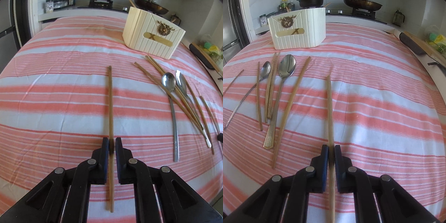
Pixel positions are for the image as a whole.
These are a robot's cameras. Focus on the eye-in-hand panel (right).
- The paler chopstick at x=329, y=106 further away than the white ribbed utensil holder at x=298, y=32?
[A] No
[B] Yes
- [A] No
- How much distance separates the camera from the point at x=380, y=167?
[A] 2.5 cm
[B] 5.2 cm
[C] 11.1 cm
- [C] 11.1 cm
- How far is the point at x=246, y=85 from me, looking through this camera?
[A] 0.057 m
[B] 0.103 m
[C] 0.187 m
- [C] 0.187 m
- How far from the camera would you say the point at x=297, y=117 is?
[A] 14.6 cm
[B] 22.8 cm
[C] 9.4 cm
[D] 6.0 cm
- [A] 14.6 cm
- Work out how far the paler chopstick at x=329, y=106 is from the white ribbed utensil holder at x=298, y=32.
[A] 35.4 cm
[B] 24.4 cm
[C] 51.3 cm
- [B] 24.4 cm
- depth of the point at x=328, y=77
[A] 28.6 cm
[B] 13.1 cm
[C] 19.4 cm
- [C] 19.4 cm
